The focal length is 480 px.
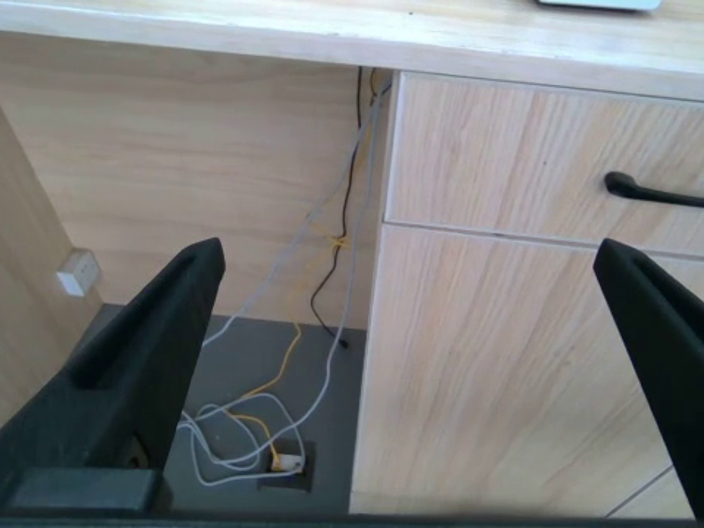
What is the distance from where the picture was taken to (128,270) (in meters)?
1.31

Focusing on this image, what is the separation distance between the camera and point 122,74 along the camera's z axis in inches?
35.93

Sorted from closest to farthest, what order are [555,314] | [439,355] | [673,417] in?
1. [673,417]
2. [555,314]
3. [439,355]

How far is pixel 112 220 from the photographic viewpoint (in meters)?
1.19

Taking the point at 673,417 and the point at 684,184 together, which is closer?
the point at 673,417

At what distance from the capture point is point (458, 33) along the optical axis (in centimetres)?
28.3

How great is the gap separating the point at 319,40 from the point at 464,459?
0.60m

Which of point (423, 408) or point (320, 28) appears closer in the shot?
point (320, 28)

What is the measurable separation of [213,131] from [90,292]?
0.65 m

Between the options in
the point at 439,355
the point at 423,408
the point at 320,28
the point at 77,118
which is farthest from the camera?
the point at 77,118

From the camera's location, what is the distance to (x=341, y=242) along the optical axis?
43.89 inches

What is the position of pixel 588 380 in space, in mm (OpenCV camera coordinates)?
(249, 123, 498)

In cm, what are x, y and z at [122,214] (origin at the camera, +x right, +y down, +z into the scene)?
(-53.3, -11.3, 116.9)

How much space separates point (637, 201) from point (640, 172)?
25mm

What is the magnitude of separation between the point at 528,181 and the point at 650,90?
0.09 metres

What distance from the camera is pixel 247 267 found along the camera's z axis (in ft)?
4.05

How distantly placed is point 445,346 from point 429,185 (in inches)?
7.96

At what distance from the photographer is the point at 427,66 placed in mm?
281

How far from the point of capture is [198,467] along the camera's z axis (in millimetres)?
1106

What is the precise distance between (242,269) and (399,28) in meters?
1.02

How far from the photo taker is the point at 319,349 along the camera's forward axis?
129.4cm

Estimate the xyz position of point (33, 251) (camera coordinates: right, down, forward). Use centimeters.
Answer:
(-70.5, -2.6, 111.9)
